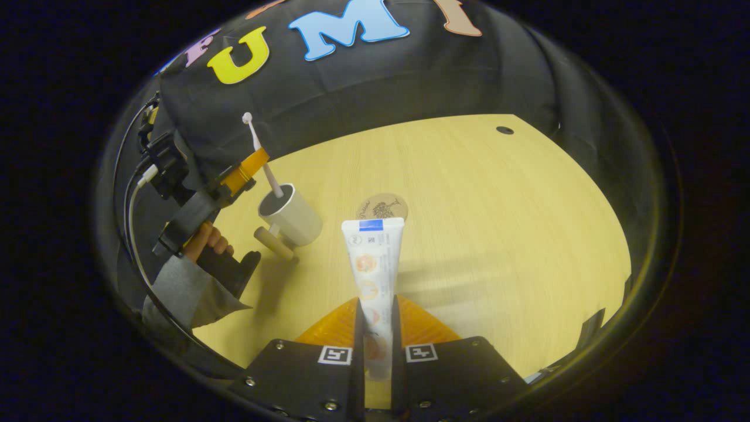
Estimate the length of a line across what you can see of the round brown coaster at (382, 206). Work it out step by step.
True size ≈ 8.6 cm
Opposite edges: (360, 206), (407, 206)
Size in the image = 407 − 360 = 47 px
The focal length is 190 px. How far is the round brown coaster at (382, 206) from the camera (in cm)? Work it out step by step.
Depth = focal length × true size ÷ size in the image = 190 × 8.6 ÷ 47 = 34.8 cm
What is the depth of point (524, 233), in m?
0.23
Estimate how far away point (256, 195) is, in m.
0.50
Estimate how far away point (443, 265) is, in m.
0.24
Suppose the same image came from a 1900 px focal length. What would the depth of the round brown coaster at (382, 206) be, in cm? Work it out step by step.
Depth = focal length × true size ÷ size in the image = 1900 × 8.6 ÷ 47 = 347.7 cm
